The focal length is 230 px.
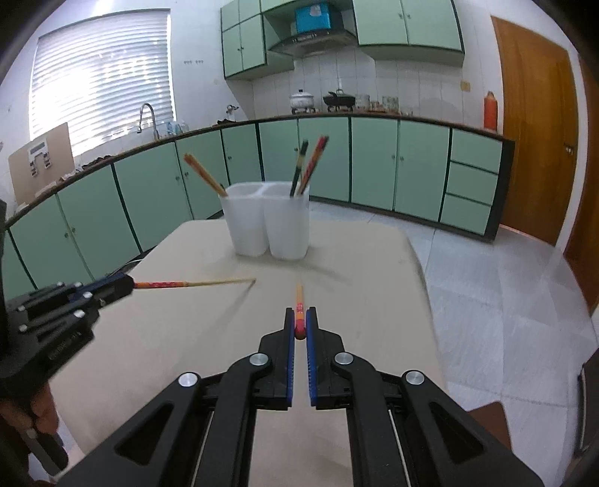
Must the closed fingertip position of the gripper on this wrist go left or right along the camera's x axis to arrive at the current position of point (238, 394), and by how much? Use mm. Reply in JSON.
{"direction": "left", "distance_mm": 20}

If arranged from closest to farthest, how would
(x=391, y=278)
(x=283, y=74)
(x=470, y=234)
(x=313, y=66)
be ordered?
(x=391, y=278) < (x=470, y=234) < (x=313, y=66) < (x=283, y=74)

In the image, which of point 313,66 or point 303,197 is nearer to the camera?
point 303,197

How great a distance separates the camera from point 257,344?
263 mm

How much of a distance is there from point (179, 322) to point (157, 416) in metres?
0.29

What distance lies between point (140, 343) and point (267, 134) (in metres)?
2.10

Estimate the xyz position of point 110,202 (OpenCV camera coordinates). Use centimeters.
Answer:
(-122.3, -34.0, 107.8)

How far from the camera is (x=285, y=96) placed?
7.049ft

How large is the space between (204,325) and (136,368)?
0.12 metres

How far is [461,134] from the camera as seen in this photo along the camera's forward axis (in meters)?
1.04

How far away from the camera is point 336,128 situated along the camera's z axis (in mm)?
1545

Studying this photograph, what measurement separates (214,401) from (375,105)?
6.317 ft

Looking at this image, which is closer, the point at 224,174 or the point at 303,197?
the point at 303,197

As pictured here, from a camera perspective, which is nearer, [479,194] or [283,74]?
[479,194]

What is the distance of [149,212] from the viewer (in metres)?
1.34

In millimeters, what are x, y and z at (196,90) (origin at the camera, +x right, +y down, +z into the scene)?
(-1053, -1679, 1728)

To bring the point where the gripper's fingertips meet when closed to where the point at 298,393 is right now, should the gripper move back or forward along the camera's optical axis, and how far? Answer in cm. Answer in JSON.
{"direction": "forward", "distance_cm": 7.7}

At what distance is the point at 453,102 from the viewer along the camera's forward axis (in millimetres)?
1275

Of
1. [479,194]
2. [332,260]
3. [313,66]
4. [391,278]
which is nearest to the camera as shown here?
[391,278]

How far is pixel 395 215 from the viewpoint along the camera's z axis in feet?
5.44

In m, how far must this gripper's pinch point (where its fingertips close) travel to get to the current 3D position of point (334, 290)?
0.21

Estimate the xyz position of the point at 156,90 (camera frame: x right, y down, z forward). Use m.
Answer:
(-1.322, -1.513, 1.392)

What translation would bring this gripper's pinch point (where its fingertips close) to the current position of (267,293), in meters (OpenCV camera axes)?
(-0.049, 0.021, 0.211)

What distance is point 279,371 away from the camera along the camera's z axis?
0.244 ft

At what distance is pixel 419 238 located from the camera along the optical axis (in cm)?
139.5

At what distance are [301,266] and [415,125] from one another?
1412 millimetres

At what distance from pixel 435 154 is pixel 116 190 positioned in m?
2.11
